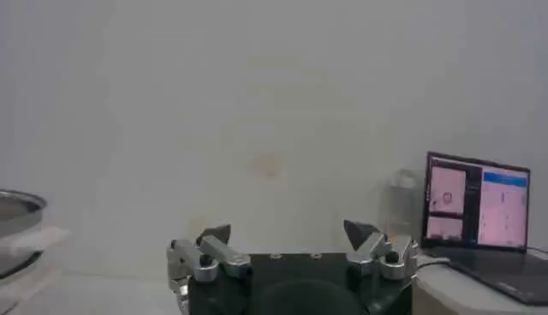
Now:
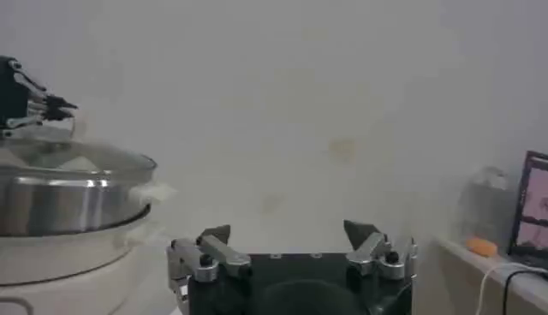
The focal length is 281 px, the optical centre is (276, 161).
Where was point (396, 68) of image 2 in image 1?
[306, 83]
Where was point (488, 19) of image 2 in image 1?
[382, 35]
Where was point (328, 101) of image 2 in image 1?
[244, 119]
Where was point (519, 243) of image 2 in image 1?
[428, 236]
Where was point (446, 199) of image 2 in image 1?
[366, 203]
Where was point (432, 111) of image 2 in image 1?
[344, 122]
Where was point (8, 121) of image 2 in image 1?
out of view
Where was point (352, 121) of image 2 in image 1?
[269, 138]
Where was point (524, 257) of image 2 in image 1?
[433, 249]
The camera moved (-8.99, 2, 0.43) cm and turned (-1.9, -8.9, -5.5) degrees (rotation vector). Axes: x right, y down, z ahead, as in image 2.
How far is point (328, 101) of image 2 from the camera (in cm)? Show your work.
Same point in image 1: (244, 119)
Lens distortion: small
Corrected for the turn = (244, 119) rotated by (1.9, 8.9, 5.5) degrees = (292, 109)
Disparity in x = 292 - 328 = -36 px
Pixels from centre = 292 - 276 = 16 px
Depth = (focal length * move right - pixels from centre * move ahead) / disparity = (281 * (-8.99) - 16 * 0.43) / (-36) = (-2526.19 - 6.88) / (-36) = -2533.07 / (-36) = 70.4 cm
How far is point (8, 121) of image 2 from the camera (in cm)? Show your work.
Same point in image 1: out of view, so can't triangulate
Depth ~ 31.5 cm
